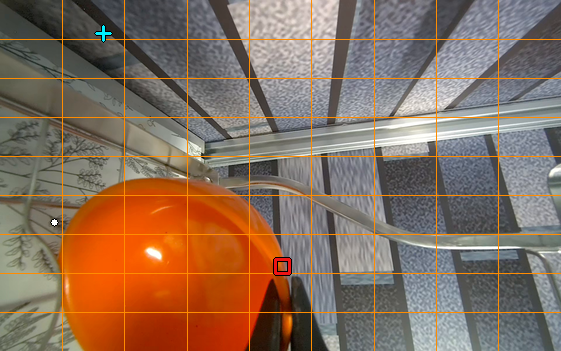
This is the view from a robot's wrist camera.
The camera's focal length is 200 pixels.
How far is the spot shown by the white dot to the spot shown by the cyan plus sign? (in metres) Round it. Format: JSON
{"result_m": 0.13}
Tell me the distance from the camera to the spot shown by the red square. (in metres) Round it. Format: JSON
{"result_m": 0.08}
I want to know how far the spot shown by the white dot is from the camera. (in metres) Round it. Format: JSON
{"result_m": 0.12}
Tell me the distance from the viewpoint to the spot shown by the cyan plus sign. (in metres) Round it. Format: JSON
{"result_m": 0.15}
